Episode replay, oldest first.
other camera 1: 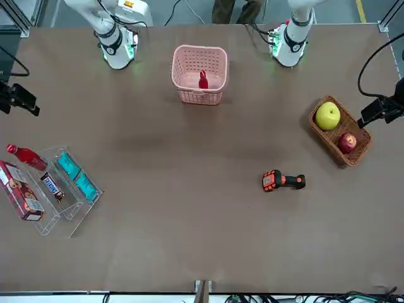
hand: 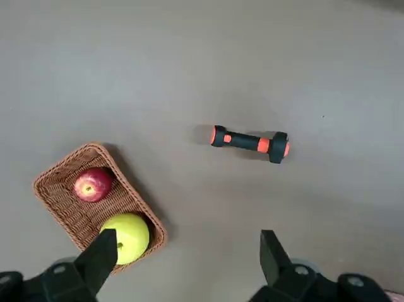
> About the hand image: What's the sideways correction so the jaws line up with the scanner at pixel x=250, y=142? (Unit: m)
Looks like 0.106 metres to the right.
